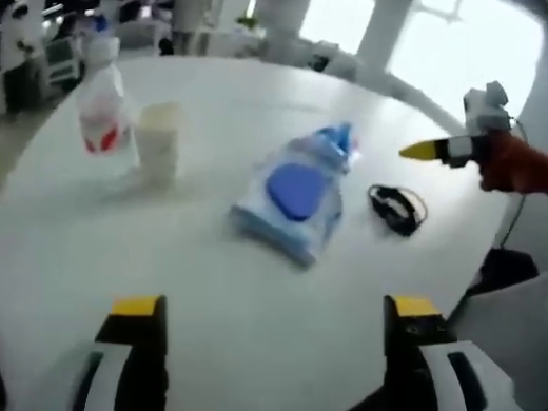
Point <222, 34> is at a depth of 86.4 in.
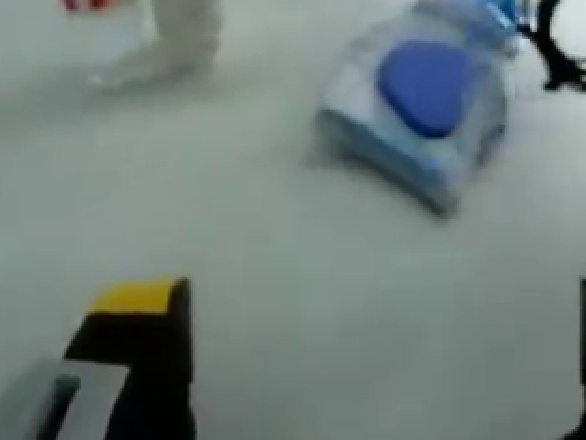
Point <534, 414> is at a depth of 6.5 in.
